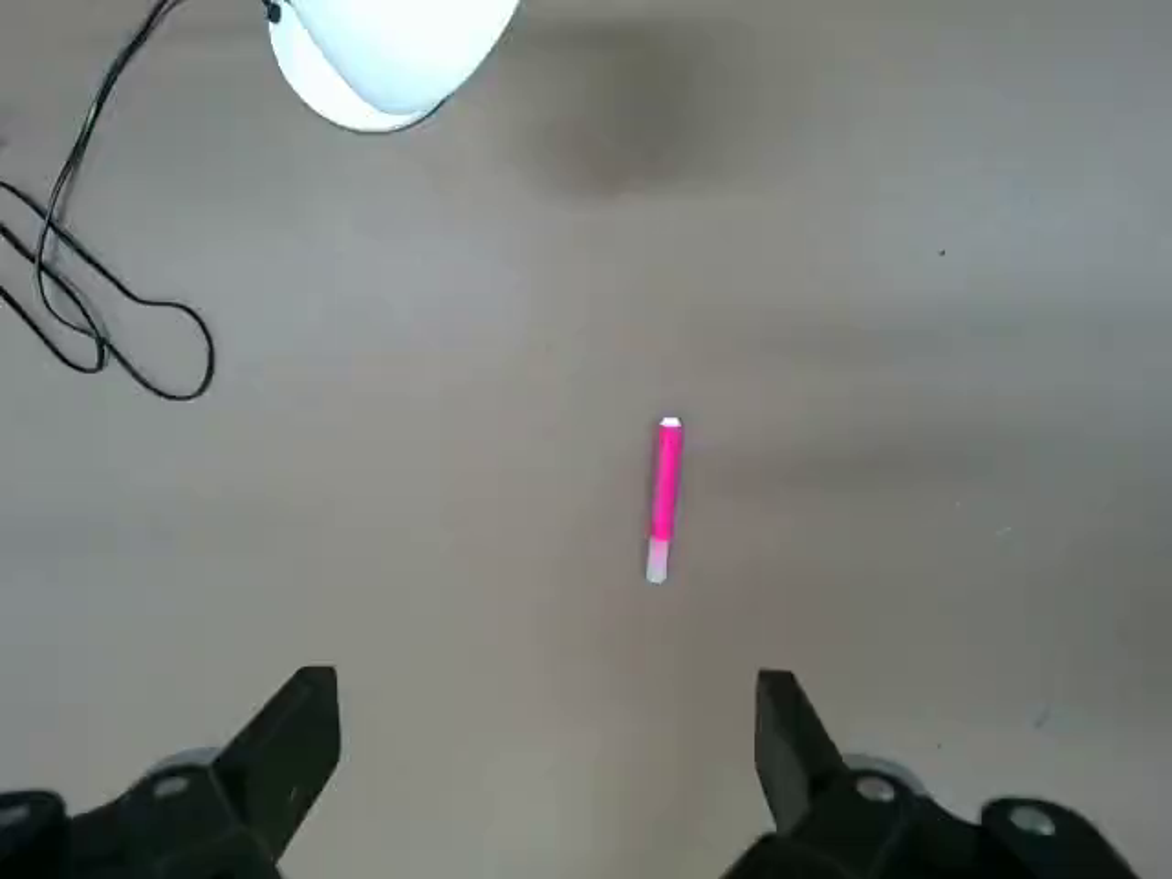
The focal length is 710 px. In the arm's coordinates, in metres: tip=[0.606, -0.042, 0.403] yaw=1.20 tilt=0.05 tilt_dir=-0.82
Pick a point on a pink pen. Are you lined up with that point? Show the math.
Pink pen: pixel (669, 447)
Spot straight below the gripper: (599, 423)
Gap right in the image: about 0.053 m
Gap up in the image: about -0.018 m
Image right, in the arm's axes = (cos(yaw), sin(yaw)) = (cos(1.20), sin(1.20)) = (0.362, 0.932)
Image up, in the arm's axes = (-sin(yaw), cos(yaw)) = (-0.932, 0.362)
Move = gap right * image right + gap up * image up = 0.053 * (0.362, 0.932) + (-0.018) * (-0.932, 0.362) = (0.036, 0.043) m
New position = tip + move = (0.606, -0.042) + (0.036, 0.043) = (0.642, 0.001) m
Length of the move = sqrt(0.036^2 + 0.043^2) = 0.056 m
Lined up (within 0.02 m)? 0.056 >= 0.02, so no
